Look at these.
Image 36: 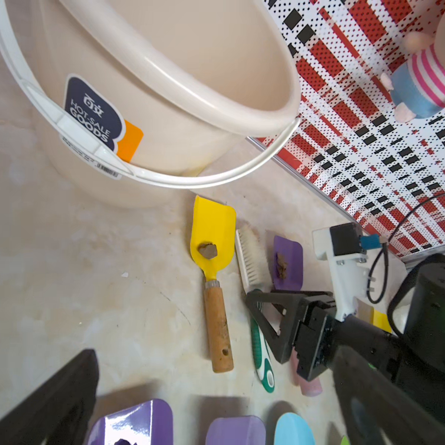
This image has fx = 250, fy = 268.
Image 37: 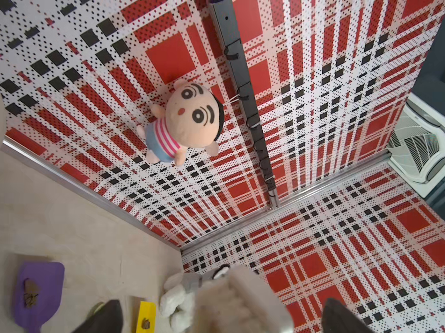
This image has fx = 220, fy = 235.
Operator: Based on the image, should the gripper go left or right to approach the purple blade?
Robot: Left
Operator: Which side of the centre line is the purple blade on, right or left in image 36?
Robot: Left
